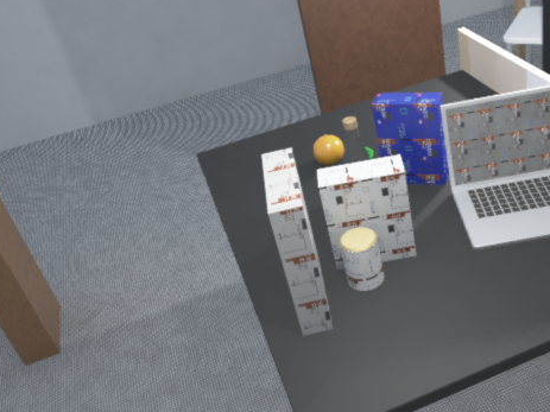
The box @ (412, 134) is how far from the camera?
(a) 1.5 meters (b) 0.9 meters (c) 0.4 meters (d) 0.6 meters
(a) 1.5 meters
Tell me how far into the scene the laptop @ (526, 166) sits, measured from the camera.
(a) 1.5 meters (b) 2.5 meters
(a) 1.5 meters
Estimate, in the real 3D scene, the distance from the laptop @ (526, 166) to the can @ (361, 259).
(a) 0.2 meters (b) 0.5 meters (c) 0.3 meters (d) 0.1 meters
(b) 0.5 meters
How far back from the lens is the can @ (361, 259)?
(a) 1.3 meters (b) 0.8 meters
(a) 1.3 meters
